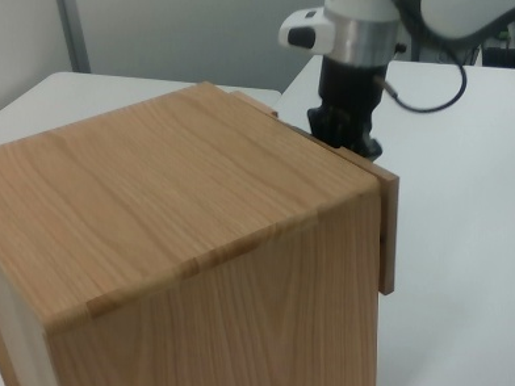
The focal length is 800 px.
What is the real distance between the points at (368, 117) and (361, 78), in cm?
5.1
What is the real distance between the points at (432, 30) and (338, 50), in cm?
14.2
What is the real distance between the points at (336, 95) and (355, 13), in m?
0.096
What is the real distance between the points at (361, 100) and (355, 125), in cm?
3.2
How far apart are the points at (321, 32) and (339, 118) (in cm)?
11.4
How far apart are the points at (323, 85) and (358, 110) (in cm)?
4.9
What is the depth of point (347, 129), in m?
0.938
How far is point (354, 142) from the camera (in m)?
0.944
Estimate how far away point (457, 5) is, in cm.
73.1
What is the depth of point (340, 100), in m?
0.905
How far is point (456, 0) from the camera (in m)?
0.729
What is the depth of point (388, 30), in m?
0.856
